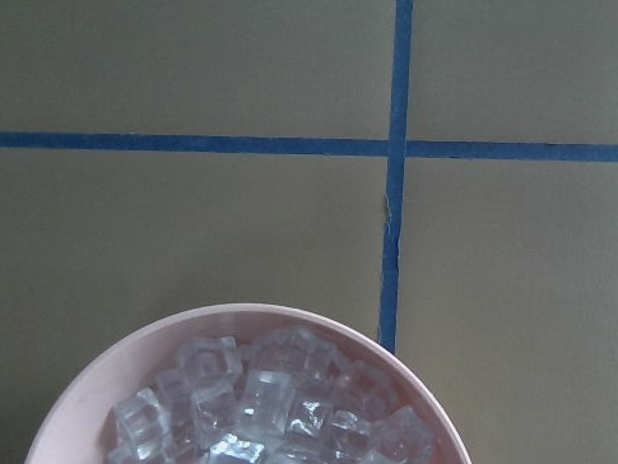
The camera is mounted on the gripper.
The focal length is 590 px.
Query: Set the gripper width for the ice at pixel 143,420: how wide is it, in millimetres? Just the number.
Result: 28
